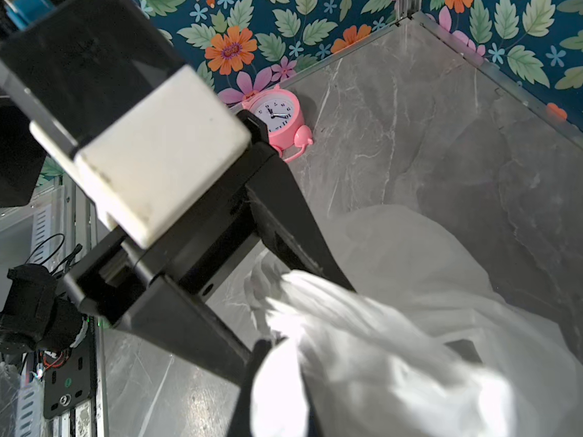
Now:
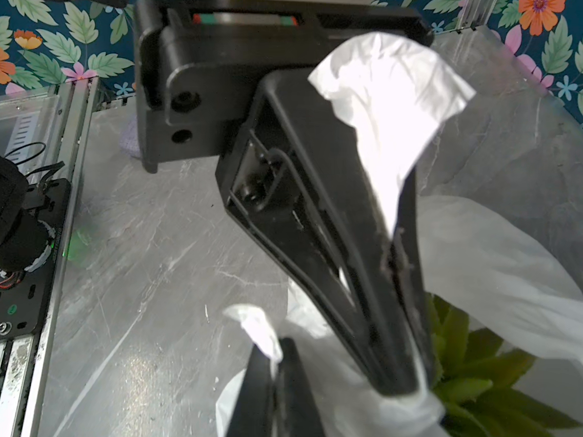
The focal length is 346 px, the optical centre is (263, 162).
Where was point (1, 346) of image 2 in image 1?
[66, 415]
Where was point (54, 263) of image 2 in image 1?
[93, 334]
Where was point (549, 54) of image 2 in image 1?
[476, 27]
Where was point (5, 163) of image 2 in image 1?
[31, 269]
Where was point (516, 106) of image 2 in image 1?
[456, 82]
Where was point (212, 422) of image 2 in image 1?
hidden
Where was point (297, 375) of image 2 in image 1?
on the gripper
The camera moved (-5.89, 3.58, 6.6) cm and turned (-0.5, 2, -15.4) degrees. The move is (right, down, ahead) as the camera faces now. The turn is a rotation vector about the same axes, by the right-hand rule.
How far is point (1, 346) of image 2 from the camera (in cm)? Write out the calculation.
In image 1: (66, 415)
Lens distortion: small, but non-square pixels can throw off triangulation
Depth ≈ 39.4 cm
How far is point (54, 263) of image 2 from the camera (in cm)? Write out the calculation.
In image 1: (93, 334)
Lens distortion: small, but non-square pixels can throw off triangulation
Depth ≈ 44.1 cm
